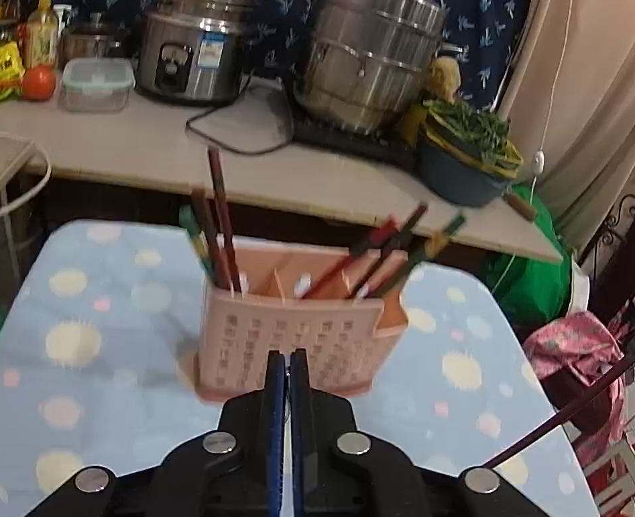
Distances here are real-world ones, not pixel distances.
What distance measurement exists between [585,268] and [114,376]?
1.473 meters

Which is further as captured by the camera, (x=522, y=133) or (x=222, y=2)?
(x=522, y=133)

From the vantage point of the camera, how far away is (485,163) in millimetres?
713

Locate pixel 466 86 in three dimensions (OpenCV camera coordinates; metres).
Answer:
(0.422, -0.476, 1.029)

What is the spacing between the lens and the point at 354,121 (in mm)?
794

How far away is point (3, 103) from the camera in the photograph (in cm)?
61.0

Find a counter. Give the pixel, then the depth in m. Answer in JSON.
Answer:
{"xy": [166, 140], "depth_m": 0.664}

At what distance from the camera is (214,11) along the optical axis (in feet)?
2.264

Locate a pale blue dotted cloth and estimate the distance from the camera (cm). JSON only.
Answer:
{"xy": [99, 355], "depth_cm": 36.0}

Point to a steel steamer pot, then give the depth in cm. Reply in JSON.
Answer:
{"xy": [377, 50], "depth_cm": 69.3}

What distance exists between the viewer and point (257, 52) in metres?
1.027

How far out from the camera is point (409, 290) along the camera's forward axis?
58.9cm

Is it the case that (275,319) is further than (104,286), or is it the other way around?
(104,286)

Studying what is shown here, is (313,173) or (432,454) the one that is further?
(313,173)

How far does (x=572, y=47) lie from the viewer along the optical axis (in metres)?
0.898

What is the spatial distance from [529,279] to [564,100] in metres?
0.563

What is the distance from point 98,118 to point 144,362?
1.710 feet

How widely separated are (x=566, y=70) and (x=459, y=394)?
3.347 ft

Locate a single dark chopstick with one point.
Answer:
(574, 409)

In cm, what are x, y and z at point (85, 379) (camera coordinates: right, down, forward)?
(-21.8, 11.6, 33.4)

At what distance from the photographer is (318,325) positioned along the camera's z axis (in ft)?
1.047

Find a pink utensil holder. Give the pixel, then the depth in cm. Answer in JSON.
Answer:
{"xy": [286, 335], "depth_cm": 32.0}

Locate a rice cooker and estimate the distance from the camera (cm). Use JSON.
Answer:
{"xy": [195, 50], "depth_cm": 70.8}
